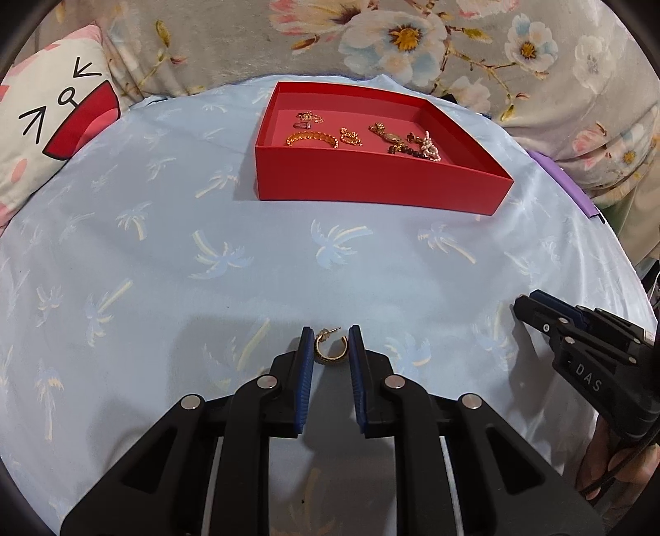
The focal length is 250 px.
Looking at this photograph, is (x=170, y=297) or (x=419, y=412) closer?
(x=419, y=412)

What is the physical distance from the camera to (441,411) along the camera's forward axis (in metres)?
0.068

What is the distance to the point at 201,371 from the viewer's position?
0.109 meters

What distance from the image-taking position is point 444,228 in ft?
0.669

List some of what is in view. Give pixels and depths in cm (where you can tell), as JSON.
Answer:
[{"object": "red box", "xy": [380, 185], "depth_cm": 19.4}, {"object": "gold bracelet", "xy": [312, 135]}, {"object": "blue palm-print cloth", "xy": [164, 256], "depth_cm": 14.9}, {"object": "pearl strand", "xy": [429, 147]}]

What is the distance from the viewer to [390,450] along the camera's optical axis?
0.096 meters

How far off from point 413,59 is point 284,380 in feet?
1.928

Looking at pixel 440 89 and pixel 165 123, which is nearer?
pixel 165 123

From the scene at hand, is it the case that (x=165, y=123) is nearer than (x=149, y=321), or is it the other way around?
(x=149, y=321)

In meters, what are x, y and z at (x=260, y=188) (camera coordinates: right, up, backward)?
(-0.054, 0.062, -0.185)

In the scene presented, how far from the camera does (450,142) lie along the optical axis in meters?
0.290

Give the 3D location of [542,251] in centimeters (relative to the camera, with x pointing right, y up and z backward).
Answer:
(24.0, 1.8, -21.2)

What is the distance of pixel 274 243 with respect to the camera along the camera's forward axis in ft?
0.553

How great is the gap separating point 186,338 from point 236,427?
81 millimetres

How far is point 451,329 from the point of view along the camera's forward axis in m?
0.142

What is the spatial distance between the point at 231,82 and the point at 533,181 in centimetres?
62.7

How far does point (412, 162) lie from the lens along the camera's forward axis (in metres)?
0.176

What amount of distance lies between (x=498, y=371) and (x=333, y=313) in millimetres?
113
